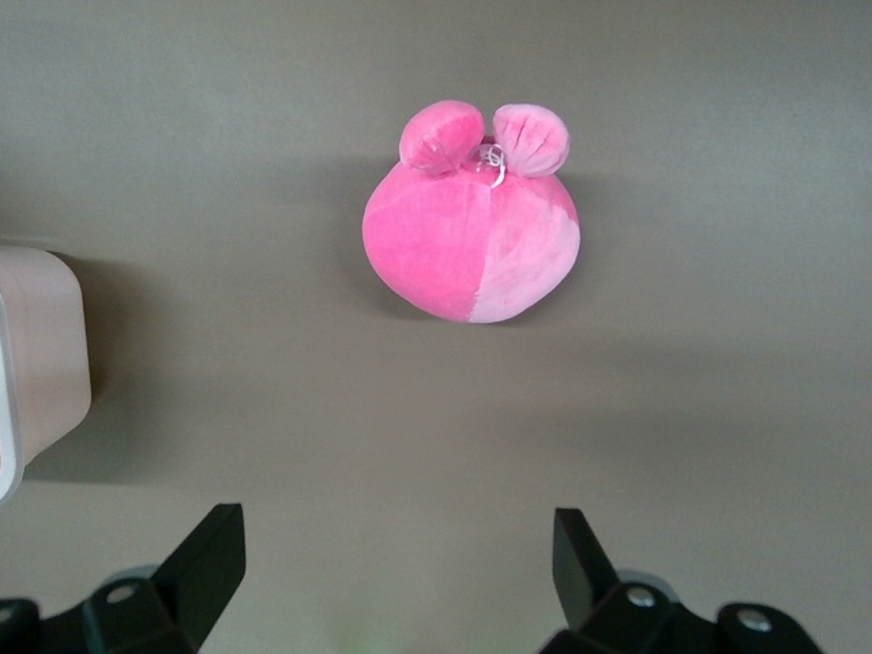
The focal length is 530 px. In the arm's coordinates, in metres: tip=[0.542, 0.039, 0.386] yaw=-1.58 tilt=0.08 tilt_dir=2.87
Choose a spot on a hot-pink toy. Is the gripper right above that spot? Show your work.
Hot-pink toy: at (473, 235)
Going straight down, the gripper lands at: (432, 316)
Error right in the image ≈ 0.034 m
Error up in the image ≈ 0.083 m
Image right, in the arm's axes = (cos(yaw), sin(yaw)) = (cos(-1.58), sin(-1.58)) = (-0.009, -1.000)
Image up, in the arm's axes = (-sin(yaw), cos(yaw)) = (1.000, -0.009)
Move = error right × image right + error up × image up = 0.034 × (-0.009, -1.000) + 0.083 × (1.000, -0.009) = (0.083, -0.035) m
New position = tip + move = (0.542, 0.039) + (0.083, -0.035) = (0.625, 0.004) m
Distance to move = √(0.083² + (-0.035)²) = 0.090 m
Lined up (within 0.02 m)? 0.090 ≥ 0.02, so no
